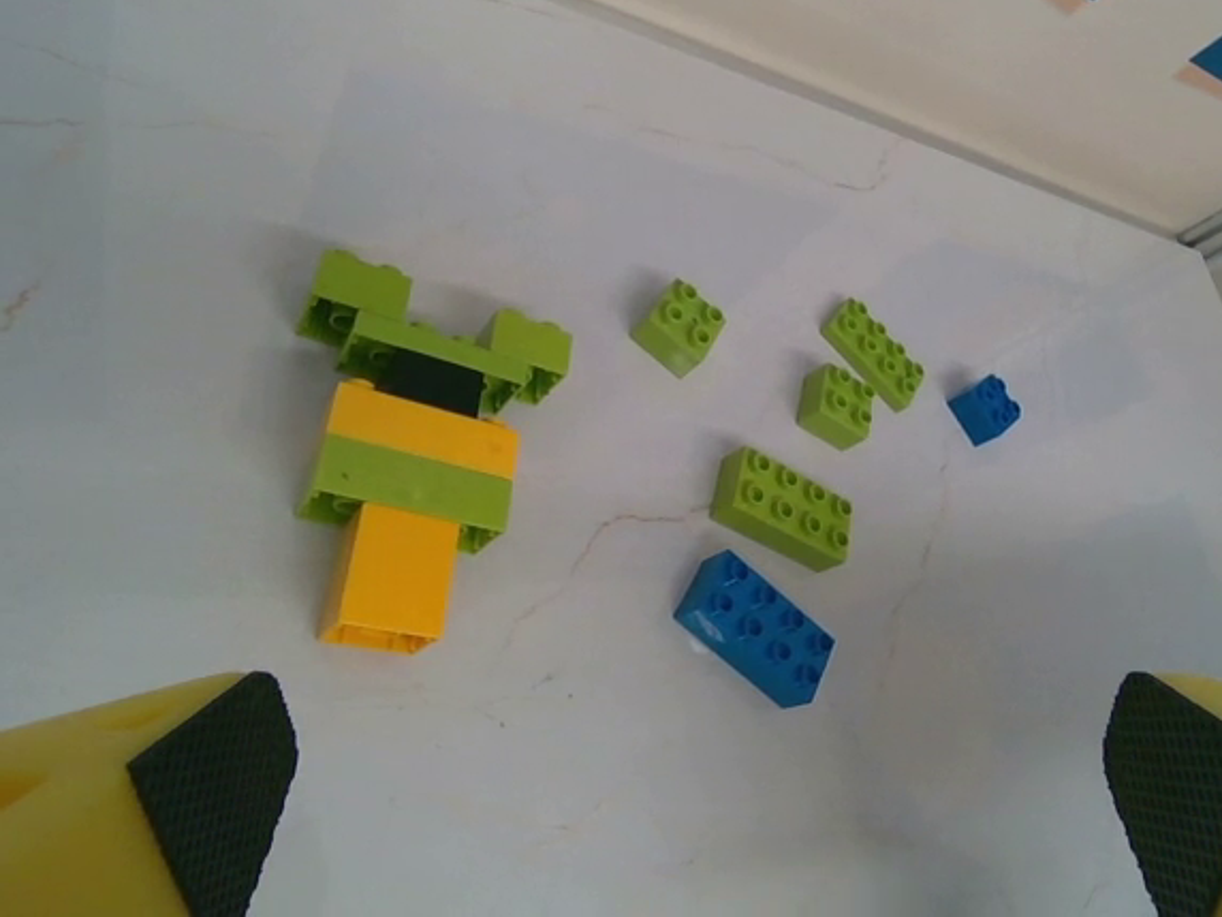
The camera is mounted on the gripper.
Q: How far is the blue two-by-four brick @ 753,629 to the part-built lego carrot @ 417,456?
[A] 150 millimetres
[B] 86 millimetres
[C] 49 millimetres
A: A
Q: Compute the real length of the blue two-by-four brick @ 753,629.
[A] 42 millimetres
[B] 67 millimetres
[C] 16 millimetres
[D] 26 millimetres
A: B
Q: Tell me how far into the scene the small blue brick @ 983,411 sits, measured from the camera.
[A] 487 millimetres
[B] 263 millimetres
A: A
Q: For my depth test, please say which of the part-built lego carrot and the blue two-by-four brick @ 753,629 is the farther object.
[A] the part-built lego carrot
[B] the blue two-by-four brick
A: B
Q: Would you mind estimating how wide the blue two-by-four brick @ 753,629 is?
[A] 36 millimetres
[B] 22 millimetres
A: A
